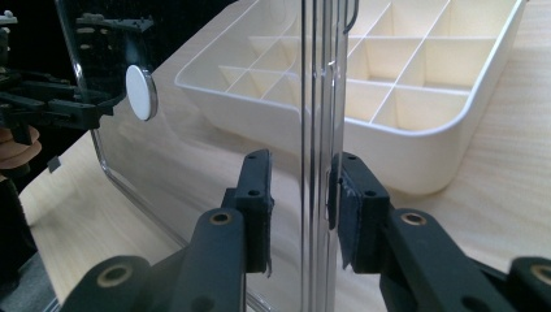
| straight-line distance the surface at 17,295 to the surface at 196,284 | 68.1 inches |
| the surface at 267,211 vs the tray at 402,156 farther | The tray at 402,156 |
